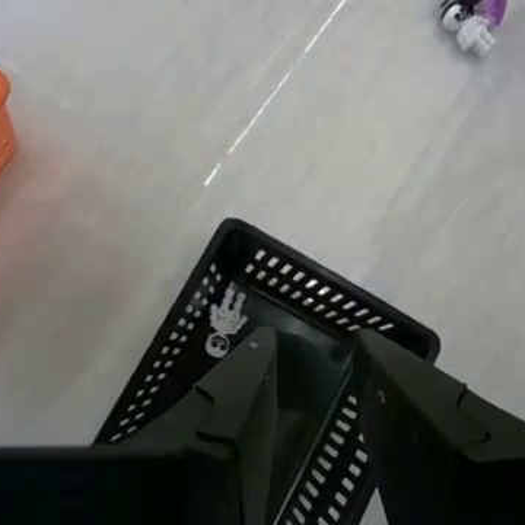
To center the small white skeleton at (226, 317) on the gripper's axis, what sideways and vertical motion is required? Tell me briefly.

Shift 3.4 cm left and 5.0 cm down.

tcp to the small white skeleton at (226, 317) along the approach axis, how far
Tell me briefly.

That'd be 11.9 cm.

